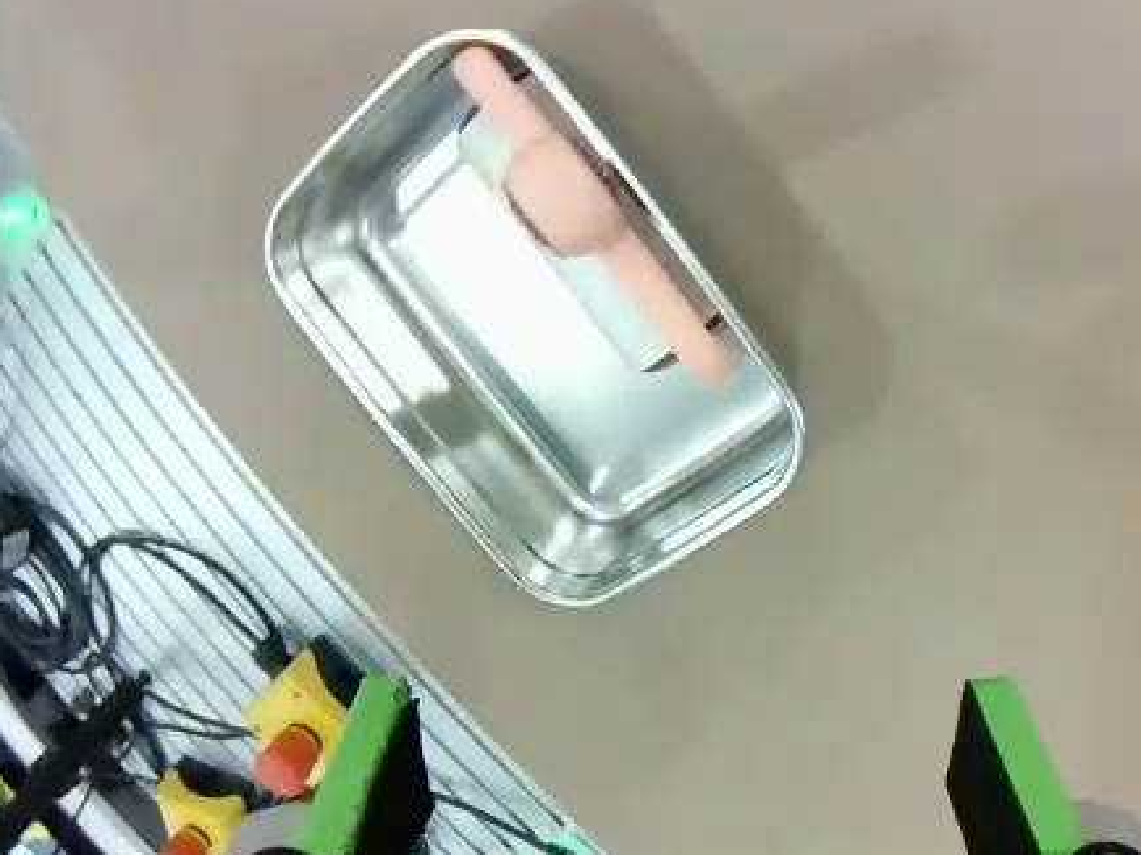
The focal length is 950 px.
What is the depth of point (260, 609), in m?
0.641
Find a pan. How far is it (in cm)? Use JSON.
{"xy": [533, 381], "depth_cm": 36.9}
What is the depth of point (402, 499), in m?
0.403
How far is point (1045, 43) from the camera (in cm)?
28.7
